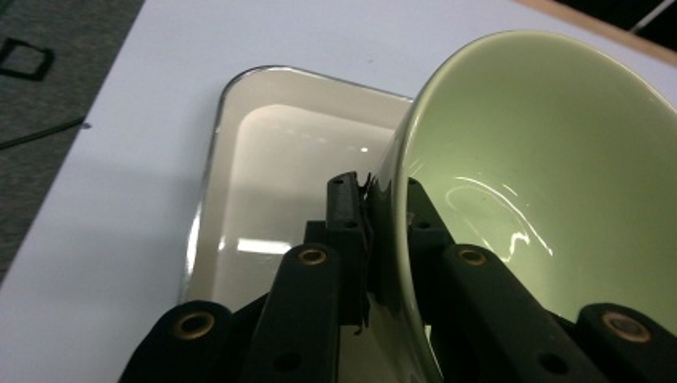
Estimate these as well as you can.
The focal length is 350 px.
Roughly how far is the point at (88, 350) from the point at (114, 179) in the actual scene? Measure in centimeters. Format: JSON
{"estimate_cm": 5.8}
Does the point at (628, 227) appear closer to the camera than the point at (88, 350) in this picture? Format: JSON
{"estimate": false}
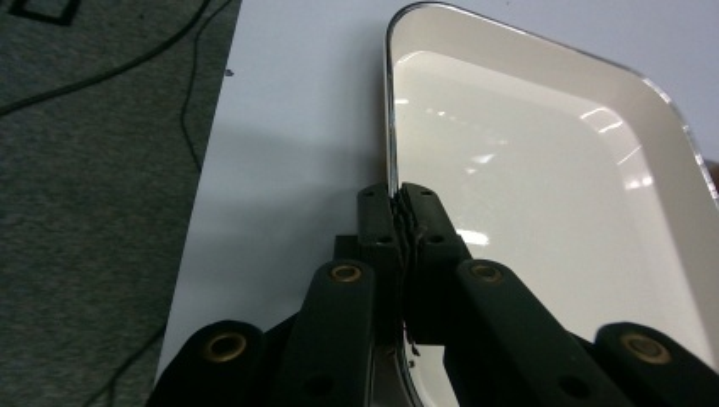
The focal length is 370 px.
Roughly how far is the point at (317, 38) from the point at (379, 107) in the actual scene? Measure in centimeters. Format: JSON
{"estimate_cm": 3.6}
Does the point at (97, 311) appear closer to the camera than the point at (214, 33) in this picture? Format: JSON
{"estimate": true}
